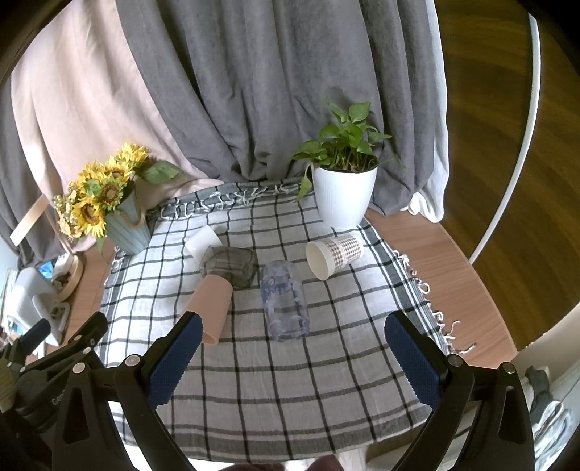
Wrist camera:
Guess how far the spot at (x=369, y=94) is from the lens. -> 36.9 centimetres.
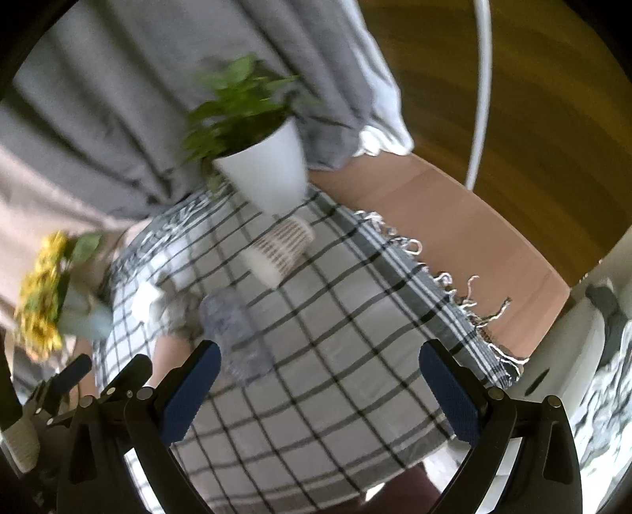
Guess how far the spot at (x=471, y=388) is from the lens. -> 6.6 centimetres.
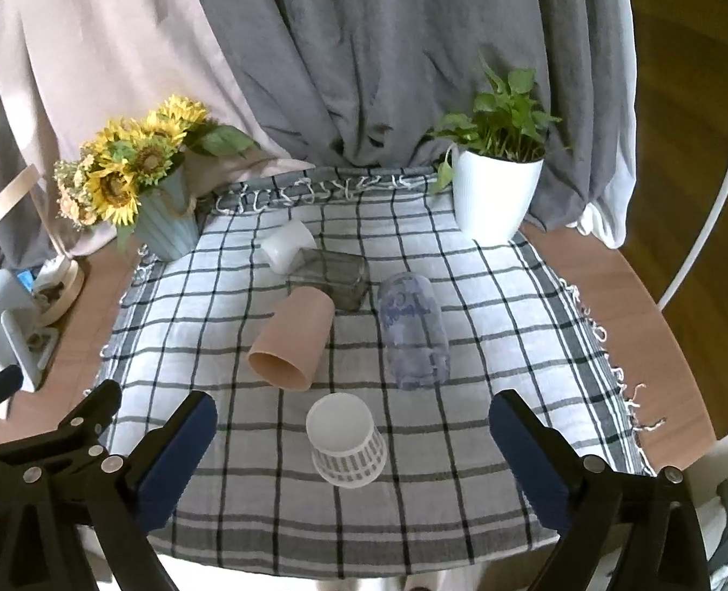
Guess how far the spot at (x=101, y=251) is from the lens. -> 60.1 centimetres.
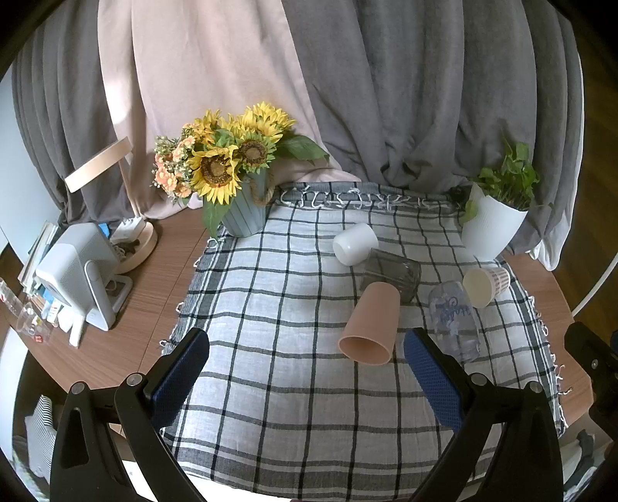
Guess how far the spot at (x=480, y=220) is from the lens. -> 38.4 centimetres.
